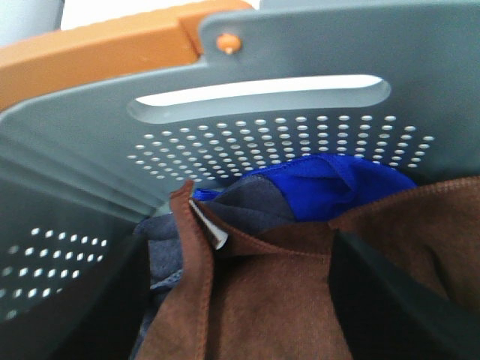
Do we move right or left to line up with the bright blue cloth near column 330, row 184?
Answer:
right
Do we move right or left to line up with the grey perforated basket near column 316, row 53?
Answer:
right
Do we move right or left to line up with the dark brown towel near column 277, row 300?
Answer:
right
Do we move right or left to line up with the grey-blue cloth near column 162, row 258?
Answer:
left
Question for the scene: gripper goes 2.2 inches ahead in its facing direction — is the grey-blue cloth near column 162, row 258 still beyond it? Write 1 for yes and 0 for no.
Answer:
1
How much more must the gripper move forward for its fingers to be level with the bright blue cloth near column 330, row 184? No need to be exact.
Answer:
12 centimetres
